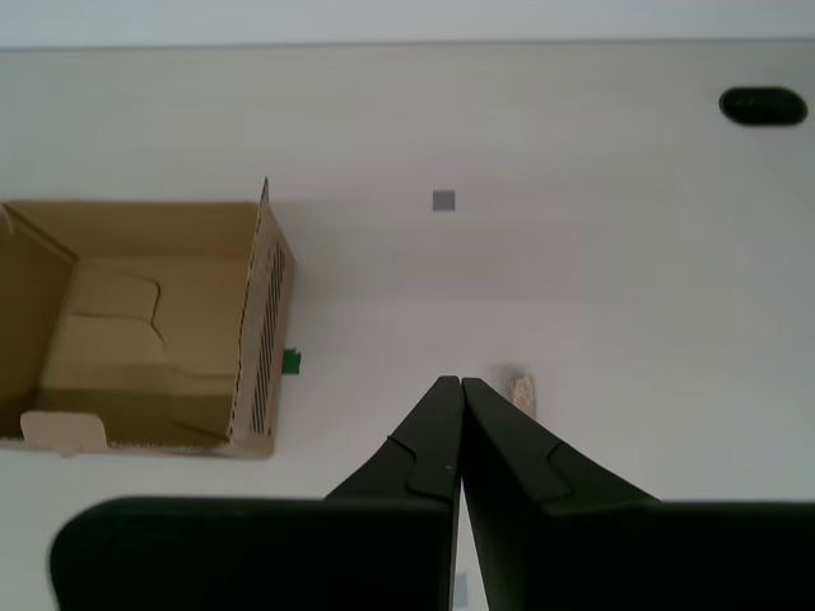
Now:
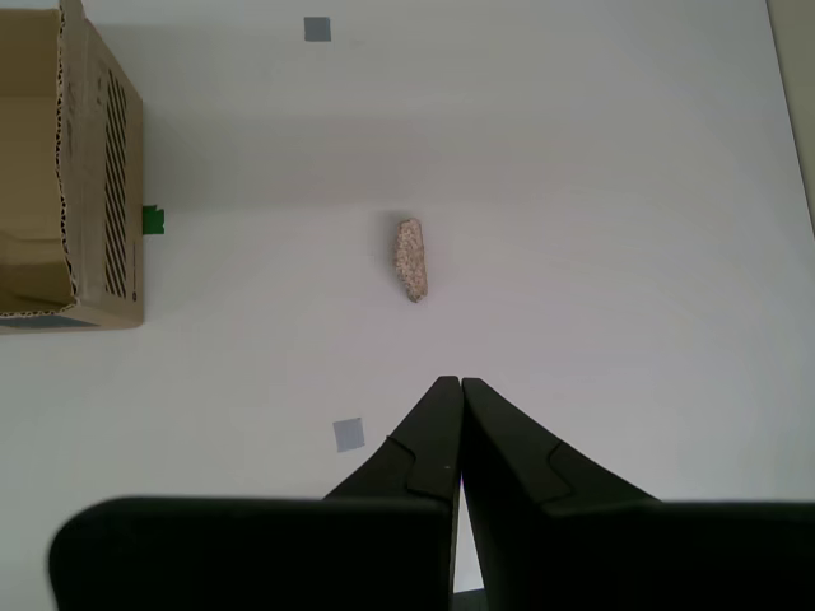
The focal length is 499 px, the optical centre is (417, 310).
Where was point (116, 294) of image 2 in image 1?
[257, 431]
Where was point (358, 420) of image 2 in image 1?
[462, 577]
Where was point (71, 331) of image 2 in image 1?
[210, 456]
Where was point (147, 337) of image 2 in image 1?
[271, 468]
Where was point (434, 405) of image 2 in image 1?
on the gripper
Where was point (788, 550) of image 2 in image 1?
on the gripper
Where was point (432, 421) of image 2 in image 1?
on the gripper
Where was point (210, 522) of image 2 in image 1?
on the gripper
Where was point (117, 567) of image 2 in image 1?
on the gripper
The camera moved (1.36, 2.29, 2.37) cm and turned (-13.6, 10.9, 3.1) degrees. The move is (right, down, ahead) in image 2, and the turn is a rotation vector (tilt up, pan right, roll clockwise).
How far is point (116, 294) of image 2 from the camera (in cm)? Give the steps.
Match in image 1: (257, 431)
Lens distortion: small
With the camera's turn undone = (257, 431) rotated by (13.6, -10.9, -3.1) degrees = (155, 326)
Disparity in x = 155 - 116 = 39 px
Pixels from centre = 155 - 417 = -262 px
Depth = (focal length * move right - pixels from centre * move ahead) / disparity = (499 * 1.36 - (-262) * 2.37) / 39 = (678.64 - (-620.94)) / 39 = 1299.58 / 39 = 33.3 cm
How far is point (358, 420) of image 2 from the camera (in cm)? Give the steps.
Match in image 1: (462, 577)
Lens distortion: small
With the camera's turn undone = (462, 577) rotated by (13.6, -10.9, -3.1) degrees = (377, 439)
Disparity in x = 377 - 358 = 19 px
Pixels from centre = 377 - 417 = -40 px
Depth = (focal length * move right - pixels from centre * move ahead) / disparity = (499 * 1.36 - (-40) * 2.37) / 19 = (678.64 - (-94.8)) / 19 = 773.44 / 19 = 40.7 cm
